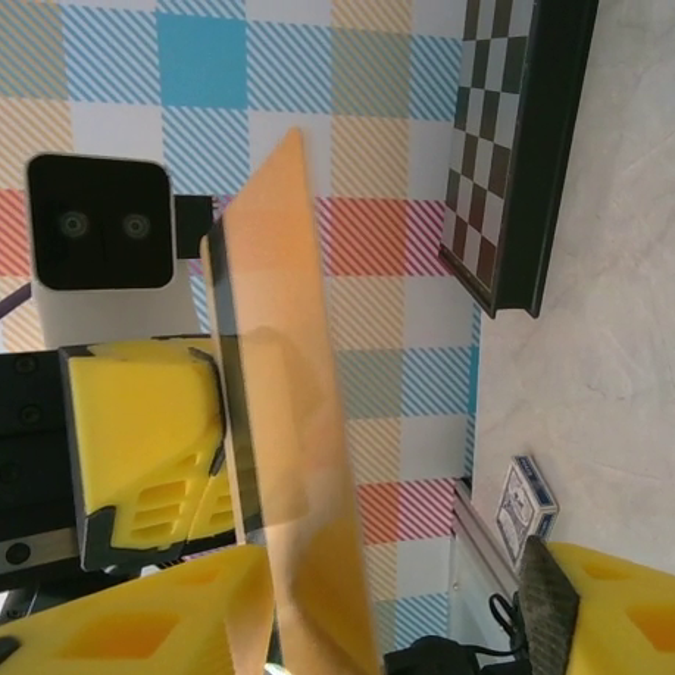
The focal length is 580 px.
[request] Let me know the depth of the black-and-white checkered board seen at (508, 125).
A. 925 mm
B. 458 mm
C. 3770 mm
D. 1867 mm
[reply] B
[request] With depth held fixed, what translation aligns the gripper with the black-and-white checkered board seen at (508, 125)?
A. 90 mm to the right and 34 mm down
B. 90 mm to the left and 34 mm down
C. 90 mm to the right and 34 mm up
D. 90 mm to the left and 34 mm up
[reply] C
